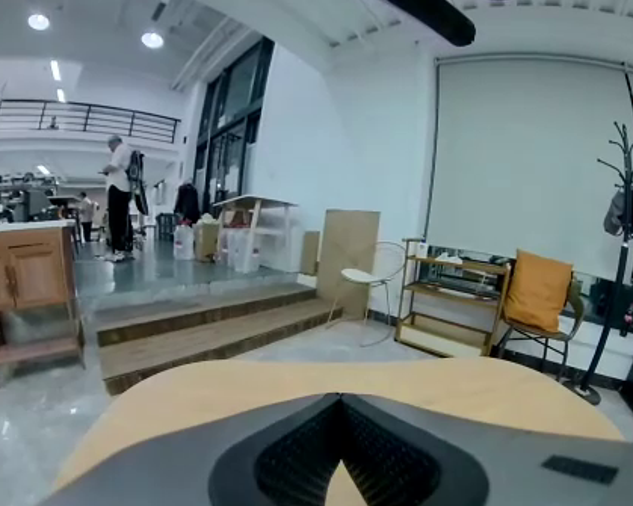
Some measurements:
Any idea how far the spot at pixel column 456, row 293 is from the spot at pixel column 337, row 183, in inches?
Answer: Around 60.5 in, point to point.
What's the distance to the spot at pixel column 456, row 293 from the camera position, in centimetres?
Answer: I'd say 145.5 cm.
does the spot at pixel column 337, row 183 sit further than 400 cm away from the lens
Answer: no
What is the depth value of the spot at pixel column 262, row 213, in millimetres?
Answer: Its depth is about 3060 mm.
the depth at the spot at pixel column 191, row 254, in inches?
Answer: Approximately 116.2 in.
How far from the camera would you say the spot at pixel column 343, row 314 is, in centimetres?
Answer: It's 210.5 cm away.
